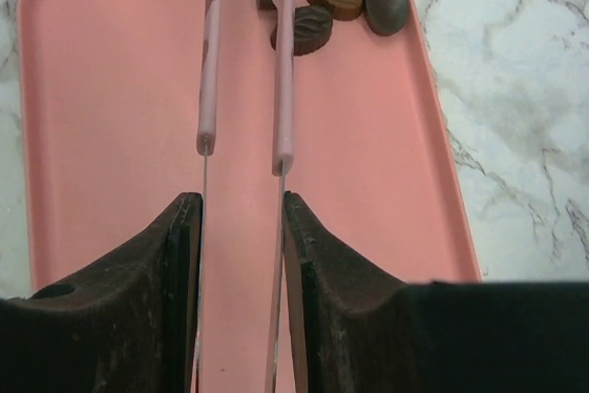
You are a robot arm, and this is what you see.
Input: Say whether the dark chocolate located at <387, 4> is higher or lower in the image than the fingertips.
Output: Higher.
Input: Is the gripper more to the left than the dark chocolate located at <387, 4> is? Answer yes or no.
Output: Yes.
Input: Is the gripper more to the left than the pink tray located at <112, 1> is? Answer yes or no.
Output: No.
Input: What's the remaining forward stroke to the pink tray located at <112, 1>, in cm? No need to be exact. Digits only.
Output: 15
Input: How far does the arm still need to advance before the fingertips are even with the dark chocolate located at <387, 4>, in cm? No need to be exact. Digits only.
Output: 14
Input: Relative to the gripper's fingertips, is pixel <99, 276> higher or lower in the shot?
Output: Lower.
